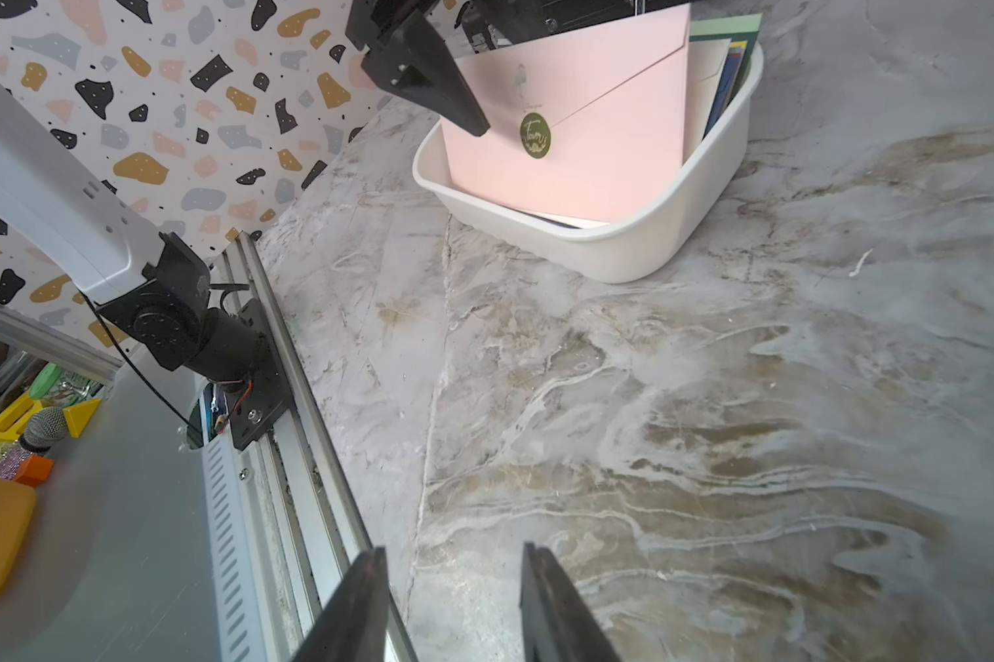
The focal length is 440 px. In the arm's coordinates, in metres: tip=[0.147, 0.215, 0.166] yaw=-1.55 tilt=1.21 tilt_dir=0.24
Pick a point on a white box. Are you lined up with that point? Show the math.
White box: at (618, 252)
Going straight down, the gripper lands at: (631, 642)
Gap right in the picture ≈ 0.046 m, after correcting for the viewing angle (in raw pixels, the point is left of the landing spot)
Gap up in the picture ≈ 0.169 m
Picture right, in the arm's axes = (cos(yaw), sin(yaw)) = (cos(-1.55), sin(-1.55)) = (0.021, -1.000)
Picture up, in the arm's axes = (-sin(yaw), cos(yaw)) = (1.000, 0.021)
Move = gap right × picture right + gap up × picture up = 0.046 × (0.021, -1.000) + 0.169 × (1.000, 0.021) = (0.170, -0.042) m
Goal = tip + move = (0.147, 0.215) + (0.170, -0.042) = (0.317, 0.173) m
Length of the move = √(0.170² + (-0.042)²) = 0.175 m
Lined up (within 0.02 m)? 0.175 ≥ 0.02, so no
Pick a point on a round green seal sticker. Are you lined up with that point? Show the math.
Round green seal sticker: at (536, 130)
Going straight down, the gripper lands at: (631, 642)
Gap right in the picture ≈ 0.018 m, after correcting for the viewing angle (in raw pixels, the point is left of the landing spot)
Gap up in the picture ≈ 0.283 m
Picture right, in the arm's axes = (cos(yaw), sin(yaw)) = (cos(-1.55), sin(-1.55)) = (0.021, -1.000)
Picture up, in the arm's axes = (-sin(yaw), cos(yaw)) = (1.000, 0.021)
Move = gap right × picture right + gap up × picture up = 0.018 × (0.021, -1.000) + 0.283 × (1.000, 0.021) = (0.283, -0.012) m
Goal = tip + move = (0.147, 0.215) + (0.283, -0.012) = (0.430, 0.203) m
Length of the move = √(0.283² + (-0.012)²) = 0.283 m
Lined up (within 0.02 m)? 0.283 ≥ 0.02, so no
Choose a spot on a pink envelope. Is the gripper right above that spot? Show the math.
Pink envelope: at (601, 78)
Going straight down, the gripper lands at: (631, 642)
Gap right in the picture ≈ 0.068 m, after correcting for the viewing angle (in raw pixels, the point is left of the landing spot)
Gap up in the picture ≈ 0.258 m
Picture right, in the arm's axes = (cos(yaw), sin(yaw)) = (cos(-1.55), sin(-1.55)) = (0.021, -1.000)
Picture up, in the arm's axes = (-sin(yaw), cos(yaw)) = (1.000, 0.021)
Move = gap right × picture right + gap up × picture up = 0.068 × (0.021, -1.000) + 0.258 × (1.000, 0.021) = (0.259, -0.063) m
Goal = tip + move = (0.147, 0.215) + (0.259, -0.063) = (0.406, 0.152) m
Length of the move = √(0.259² + (-0.063)²) = 0.267 m
Lined up (within 0.02 m)? 0.267 ≥ 0.02, so no
